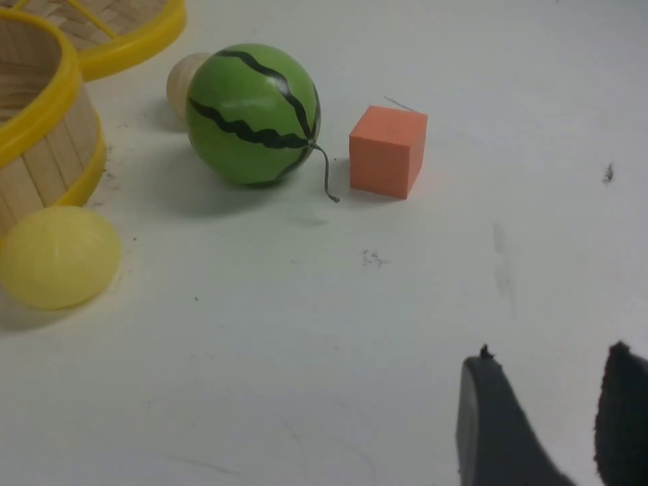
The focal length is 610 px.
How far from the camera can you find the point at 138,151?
1.366ft

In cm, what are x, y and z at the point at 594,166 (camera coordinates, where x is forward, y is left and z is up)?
(38.5, -16.7, 4.7)

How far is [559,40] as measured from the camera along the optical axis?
51.2 cm

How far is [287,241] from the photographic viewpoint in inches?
13.54

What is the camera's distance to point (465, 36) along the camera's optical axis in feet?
1.719

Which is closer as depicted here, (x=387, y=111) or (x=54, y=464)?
(x=54, y=464)

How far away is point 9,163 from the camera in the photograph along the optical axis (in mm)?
313

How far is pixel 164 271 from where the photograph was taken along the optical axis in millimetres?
331

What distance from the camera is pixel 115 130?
437mm

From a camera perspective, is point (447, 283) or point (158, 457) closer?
point (158, 457)

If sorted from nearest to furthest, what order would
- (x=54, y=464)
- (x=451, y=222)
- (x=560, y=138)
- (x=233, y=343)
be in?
1. (x=54, y=464)
2. (x=233, y=343)
3. (x=451, y=222)
4. (x=560, y=138)

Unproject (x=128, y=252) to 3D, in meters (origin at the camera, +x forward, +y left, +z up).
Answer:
(0.342, 0.110, -0.006)

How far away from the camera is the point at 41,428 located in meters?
0.262

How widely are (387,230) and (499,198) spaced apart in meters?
0.072

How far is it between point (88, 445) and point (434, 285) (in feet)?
0.586

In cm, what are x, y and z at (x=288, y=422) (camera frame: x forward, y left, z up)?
(26.0, 1.5, -7.7)

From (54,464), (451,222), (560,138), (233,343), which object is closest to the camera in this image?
(54,464)

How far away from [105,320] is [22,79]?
218 mm

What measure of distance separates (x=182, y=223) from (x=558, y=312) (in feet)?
0.691

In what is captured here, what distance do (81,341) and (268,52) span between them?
187 mm

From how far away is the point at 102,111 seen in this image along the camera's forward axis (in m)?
0.457

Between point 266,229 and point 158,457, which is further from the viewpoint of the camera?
point 266,229

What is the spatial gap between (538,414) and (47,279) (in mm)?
230
